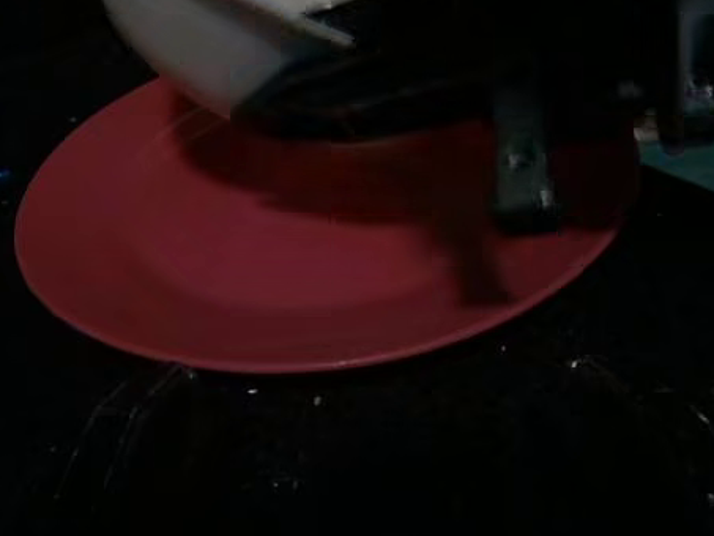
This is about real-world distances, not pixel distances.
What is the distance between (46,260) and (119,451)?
0.15m

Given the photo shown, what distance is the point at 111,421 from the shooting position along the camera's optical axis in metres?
0.08

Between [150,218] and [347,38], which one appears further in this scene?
[150,218]

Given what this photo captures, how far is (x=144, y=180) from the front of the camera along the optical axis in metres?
0.25

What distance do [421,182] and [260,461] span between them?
12.3cm

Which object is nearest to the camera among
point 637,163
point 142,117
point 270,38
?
point 270,38

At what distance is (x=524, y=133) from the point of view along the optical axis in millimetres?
127

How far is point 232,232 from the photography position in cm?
23.0

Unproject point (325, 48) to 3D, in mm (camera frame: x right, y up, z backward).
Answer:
(-7, 50, -147)

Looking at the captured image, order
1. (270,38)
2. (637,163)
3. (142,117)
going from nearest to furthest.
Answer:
(270,38), (637,163), (142,117)

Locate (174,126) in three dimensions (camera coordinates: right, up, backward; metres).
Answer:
(-0.077, 0.060, -0.272)

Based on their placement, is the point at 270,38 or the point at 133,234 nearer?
the point at 270,38

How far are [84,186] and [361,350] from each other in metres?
0.14

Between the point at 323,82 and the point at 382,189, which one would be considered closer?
the point at 323,82

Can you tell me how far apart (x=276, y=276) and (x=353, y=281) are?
0.03 m

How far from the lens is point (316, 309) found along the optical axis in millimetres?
190

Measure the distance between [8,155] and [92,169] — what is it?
0.10 meters

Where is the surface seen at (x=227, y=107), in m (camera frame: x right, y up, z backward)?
(-0.031, 0.038, -0.154)

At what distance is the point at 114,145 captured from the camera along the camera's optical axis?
0.26 metres

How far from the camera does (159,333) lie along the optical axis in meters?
0.18

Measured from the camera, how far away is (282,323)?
18.2cm

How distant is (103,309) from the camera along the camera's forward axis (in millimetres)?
185

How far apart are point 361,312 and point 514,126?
0.07 metres
